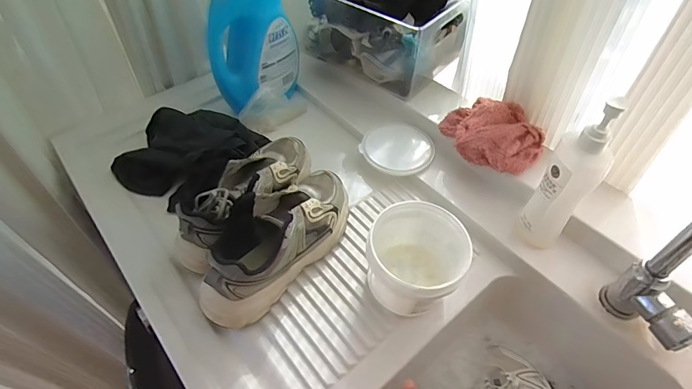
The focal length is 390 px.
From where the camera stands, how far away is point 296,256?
0.516 meters

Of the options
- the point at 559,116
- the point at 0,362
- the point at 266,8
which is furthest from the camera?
the point at 0,362

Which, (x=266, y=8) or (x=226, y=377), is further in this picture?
(x=266, y=8)

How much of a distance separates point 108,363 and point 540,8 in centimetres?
123.5

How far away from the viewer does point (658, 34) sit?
44.9 cm

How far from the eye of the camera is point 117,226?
626mm

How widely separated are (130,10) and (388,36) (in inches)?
17.42

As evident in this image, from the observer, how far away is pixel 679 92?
44.8 cm

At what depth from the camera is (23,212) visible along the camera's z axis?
29.34 inches

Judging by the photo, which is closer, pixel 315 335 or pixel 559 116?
pixel 315 335

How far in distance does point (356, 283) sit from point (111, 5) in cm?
61.8

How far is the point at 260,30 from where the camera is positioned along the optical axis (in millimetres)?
683

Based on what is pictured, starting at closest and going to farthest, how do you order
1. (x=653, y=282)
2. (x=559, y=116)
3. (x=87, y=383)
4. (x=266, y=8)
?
(x=653, y=282) → (x=559, y=116) → (x=266, y=8) → (x=87, y=383)

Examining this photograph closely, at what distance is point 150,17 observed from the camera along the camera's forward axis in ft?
2.325

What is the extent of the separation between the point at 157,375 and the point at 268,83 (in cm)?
61.4

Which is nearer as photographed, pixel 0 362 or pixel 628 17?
pixel 628 17

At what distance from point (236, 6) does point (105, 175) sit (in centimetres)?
36.6

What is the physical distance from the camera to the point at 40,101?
76.9 cm

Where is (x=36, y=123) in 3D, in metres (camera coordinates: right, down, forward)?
(-0.584, -0.133, 0.773)

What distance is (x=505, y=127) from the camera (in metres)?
0.617

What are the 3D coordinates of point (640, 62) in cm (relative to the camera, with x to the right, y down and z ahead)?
(36.5, -16.4, 47.6)

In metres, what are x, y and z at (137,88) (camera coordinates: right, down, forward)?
(-0.413, -0.210, 0.805)

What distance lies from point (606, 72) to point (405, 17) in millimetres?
379
